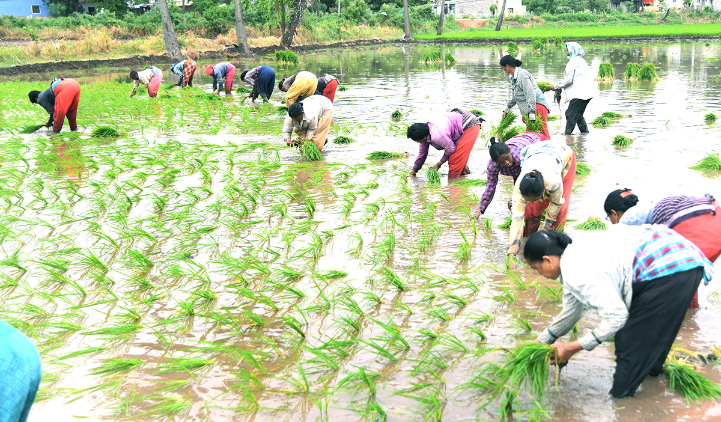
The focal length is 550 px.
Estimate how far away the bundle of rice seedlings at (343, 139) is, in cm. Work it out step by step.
Edges: (333, 140), (354, 140)
Real span ≈ 30.2 cm
Apparent span = 354 − 333 = 21 px
Depth = focal length × real span ÷ apparent span = 550 × 30.2 ÷ 21 = 791.0 cm
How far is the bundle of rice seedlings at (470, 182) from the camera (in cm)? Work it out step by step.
Edges: (450, 183), (486, 184)
Real span ≈ 36.8 cm
Apparent span = √((486 − 450)² + (184 − 183)²) = 36 px
Depth = focal length × real span ÷ apparent span = 550 × 36.8 ÷ 36 = 562.2 cm
